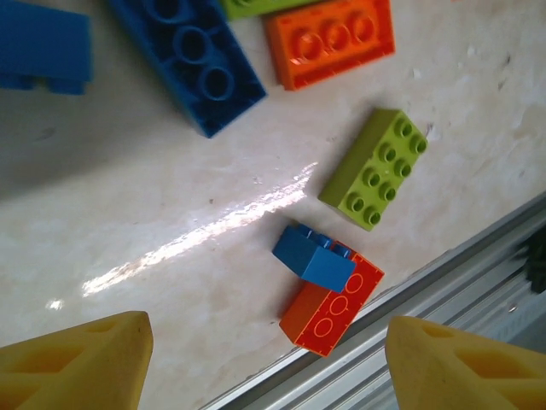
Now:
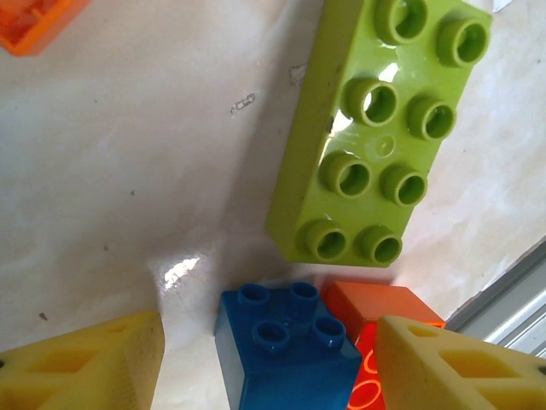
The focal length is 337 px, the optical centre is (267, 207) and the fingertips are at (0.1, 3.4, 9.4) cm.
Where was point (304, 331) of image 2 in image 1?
[332, 247]
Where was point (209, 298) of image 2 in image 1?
[279, 226]
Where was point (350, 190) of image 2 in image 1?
[372, 183]
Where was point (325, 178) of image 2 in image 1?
[364, 175]
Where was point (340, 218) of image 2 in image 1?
[365, 195]
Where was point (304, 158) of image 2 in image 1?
[355, 167]
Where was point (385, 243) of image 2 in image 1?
[375, 214]
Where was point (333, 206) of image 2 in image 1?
[364, 188]
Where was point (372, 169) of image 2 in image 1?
[381, 179]
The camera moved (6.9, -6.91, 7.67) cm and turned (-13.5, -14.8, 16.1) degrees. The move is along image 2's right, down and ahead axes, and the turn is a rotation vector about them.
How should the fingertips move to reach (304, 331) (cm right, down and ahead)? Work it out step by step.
In image 1: (332, 247)
Lens distortion: small
Without the rotation = (332, 247) rotated by (13.5, 14.8, -16.1) degrees = (427, 133)
Disparity in y = 133 − 331 = -198 px
Pixels from centre = 133 − 207 = -74 px
Depth = (focal length × move down − pixels from centre × move ahead) / disparity = (337 × (-6.91) − (-74) × 7.67) / (-198) = (-2328.67 − (-567.58)) / (-198) = -1761.09 / (-198) = 8.9 cm
Right of the camera = (x − centre x) × depth / focal length = (304 − 267) × 8.9 / 337 = 1.0 cm
Down from the camera = (y − centre y) × depth / focal length = (331 − 207) × 8.9 / 337 = 3.3 cm
Offset = (right, down, depth) − fingertips = (1.0, 3.3, 8.9) − (0.1, 3.4, 9.4) = (0.9, -0.1, -0.5) cm
Would closing now pinch that exact spot? yes
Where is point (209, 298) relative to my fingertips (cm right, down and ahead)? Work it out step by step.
In image 1: (279, 226)
Lens distortion: small
Without the rotation = (279, 226) rotated by (13.5, 14.8, -16.1) degrees = (363, 128)
Disparity in y = 128 − 298 = -170 px
Pixels from centre = 128 − 207 = -79 px
Depth = (focal length × move down − pixels from centre × move ahead) / disparity = (337 × (-6.91) − (-79) × 7.67) / (-170) = (-2328.67 − (-605.93)) / (-170) = -1722.74 / (-170) = 10.1 cm
Right of the camera = (x − centre x) × depth / focal length = (209 − 267) × 10.1 / 337 = -1.7 cm
Down from the camera = (y − centre y) × depth / focal length = (298 − 207) × 10.1 / 337 = 2.7 cm
Offset = (right, down, depth) − fingertips = (-1.7, 2.7, 10.1) − (0.1, 3.4, 9.4) = (-1.8, -0.7, 0.7) cm
Would closing now pinch that exact spot? maybe
